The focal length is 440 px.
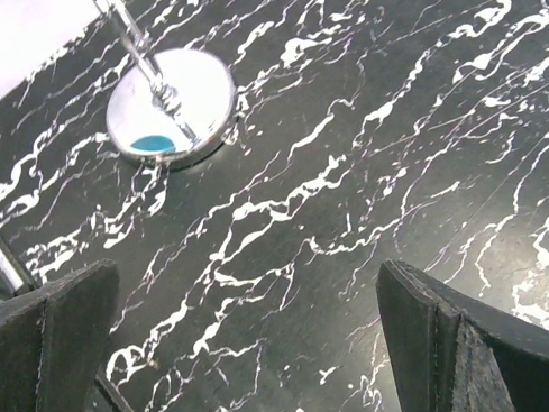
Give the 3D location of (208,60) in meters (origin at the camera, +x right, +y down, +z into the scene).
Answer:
(-0.070, -0.154, 0.470)

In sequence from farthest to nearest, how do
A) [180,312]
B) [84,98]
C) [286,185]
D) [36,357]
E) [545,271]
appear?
1. [84,98]
2. [286,185]
3. [180,312]
4. [545,271]
5. [36,357]

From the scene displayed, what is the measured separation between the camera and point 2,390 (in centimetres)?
8.0

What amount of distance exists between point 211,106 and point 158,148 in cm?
6.8

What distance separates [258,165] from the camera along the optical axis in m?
0.425

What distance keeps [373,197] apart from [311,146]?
0.079 metres

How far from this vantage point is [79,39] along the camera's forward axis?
0.559 meters

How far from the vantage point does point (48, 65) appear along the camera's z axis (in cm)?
55.0

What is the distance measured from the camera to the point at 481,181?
1.229 feet

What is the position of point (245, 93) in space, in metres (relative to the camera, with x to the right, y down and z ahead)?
(-0.031, -0.118, 0.467)

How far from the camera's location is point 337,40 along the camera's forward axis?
1.550 ft

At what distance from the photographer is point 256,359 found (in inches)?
13.74

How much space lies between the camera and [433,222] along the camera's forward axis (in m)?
0.368

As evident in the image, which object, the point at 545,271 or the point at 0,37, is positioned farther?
the point at 0,37

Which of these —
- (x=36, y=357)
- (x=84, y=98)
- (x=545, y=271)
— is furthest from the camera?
(x=84, y=98)

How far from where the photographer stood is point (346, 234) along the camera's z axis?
0.379m

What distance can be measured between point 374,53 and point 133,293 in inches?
13.15

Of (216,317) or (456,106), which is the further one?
(456,106)

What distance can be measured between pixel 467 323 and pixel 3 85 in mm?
622

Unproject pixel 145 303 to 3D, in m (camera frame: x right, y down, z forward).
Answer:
(-0.115, 0.087, 0.389)

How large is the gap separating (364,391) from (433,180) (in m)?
0.185

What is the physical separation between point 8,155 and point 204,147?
24.4 centimetres

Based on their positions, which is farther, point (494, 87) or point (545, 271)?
point (494, 87)
